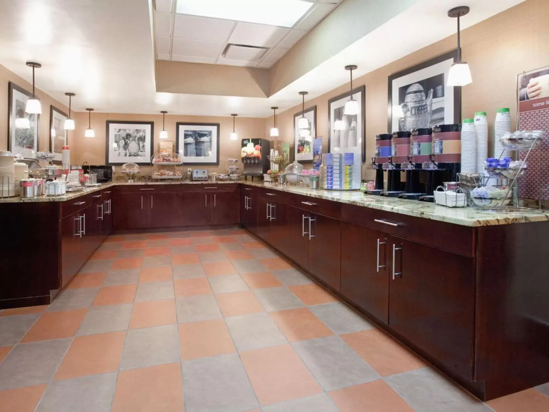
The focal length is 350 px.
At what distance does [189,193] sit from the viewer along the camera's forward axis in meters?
6.70

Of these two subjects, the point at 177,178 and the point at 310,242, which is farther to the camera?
the point at 177,178

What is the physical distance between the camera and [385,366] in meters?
2.05

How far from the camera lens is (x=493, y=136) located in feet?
8.41

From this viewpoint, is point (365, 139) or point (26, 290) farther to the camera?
point (365, 139)

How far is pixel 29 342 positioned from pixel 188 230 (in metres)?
4.53

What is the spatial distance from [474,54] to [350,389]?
251cm

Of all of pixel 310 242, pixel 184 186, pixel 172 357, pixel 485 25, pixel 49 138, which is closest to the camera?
pixel 172 357

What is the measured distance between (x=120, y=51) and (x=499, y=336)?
3834mm

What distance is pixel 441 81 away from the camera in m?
2.99

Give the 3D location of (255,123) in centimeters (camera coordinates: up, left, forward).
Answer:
(182, 42, 780)

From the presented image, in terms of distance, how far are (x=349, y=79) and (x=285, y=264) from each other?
7.80 ft

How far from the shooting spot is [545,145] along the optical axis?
6.92 feet

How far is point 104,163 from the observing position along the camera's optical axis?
7.03 meters

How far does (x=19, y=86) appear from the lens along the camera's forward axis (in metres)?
4.21

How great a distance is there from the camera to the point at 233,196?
6.93 meters

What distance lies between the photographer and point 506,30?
7.96 feet

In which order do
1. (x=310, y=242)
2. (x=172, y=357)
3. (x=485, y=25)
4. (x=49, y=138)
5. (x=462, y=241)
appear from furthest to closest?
(x=49, y=138) > (x=310, y=242) > (x=485, y=25) > (x=172, y=357) > (x=462, y=241)

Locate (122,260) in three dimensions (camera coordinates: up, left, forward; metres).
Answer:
(-0.69, 1.96, 4.51)

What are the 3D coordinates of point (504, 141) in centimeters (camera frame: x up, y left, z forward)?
(38, -133, 207)

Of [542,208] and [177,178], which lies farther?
[177,178]

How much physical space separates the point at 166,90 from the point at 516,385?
5.21 meters

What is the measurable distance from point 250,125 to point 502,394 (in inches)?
267
